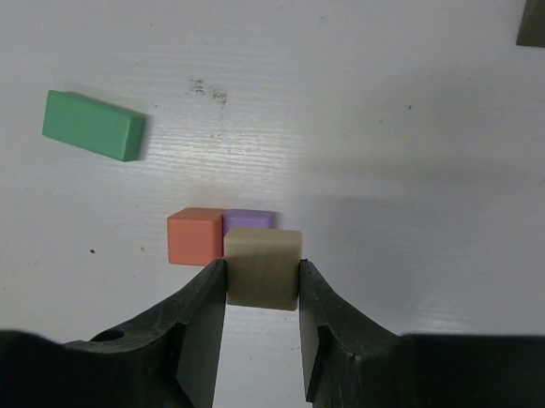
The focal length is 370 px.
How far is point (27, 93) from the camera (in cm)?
24.3
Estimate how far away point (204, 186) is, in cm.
24.0
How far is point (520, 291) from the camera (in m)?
0.226
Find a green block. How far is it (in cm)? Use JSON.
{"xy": [94, 124], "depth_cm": 22.7}
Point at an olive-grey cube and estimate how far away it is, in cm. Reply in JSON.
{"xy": [263, 267], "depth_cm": 14.5}
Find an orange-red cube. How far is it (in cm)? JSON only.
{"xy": [194, 237], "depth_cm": 21.7}
